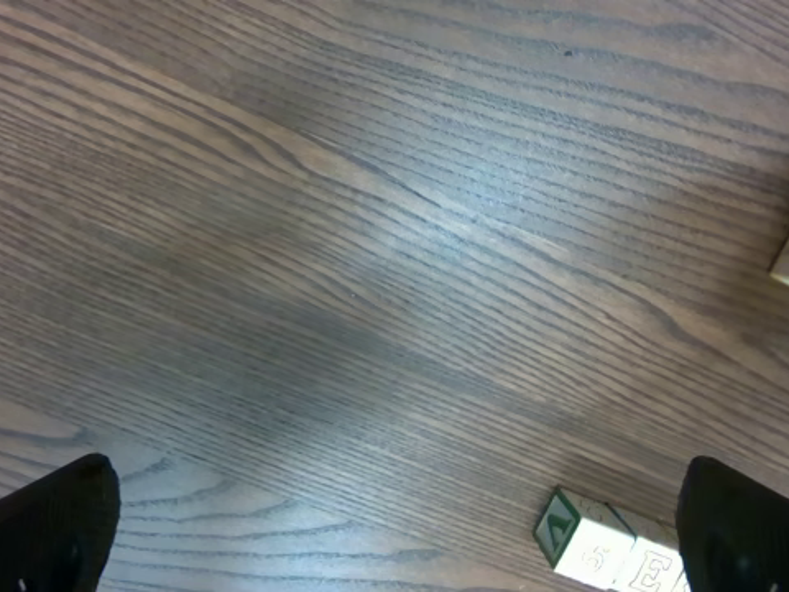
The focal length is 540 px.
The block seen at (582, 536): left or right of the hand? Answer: Right
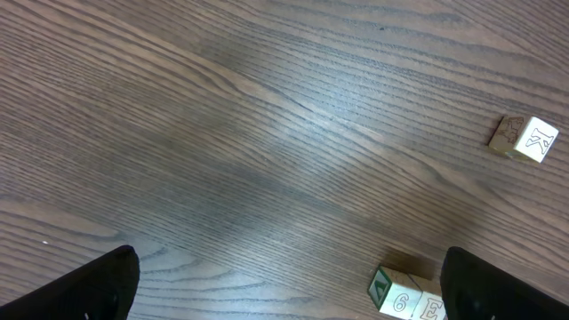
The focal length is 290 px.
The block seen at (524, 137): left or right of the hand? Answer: Right
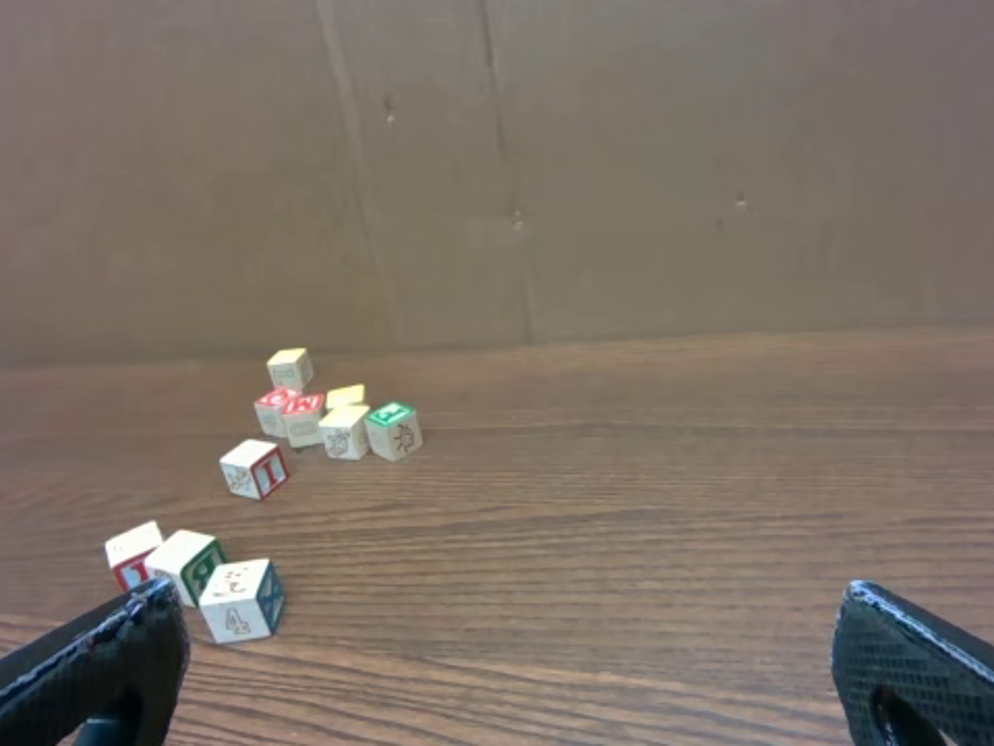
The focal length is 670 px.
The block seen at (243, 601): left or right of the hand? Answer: Left
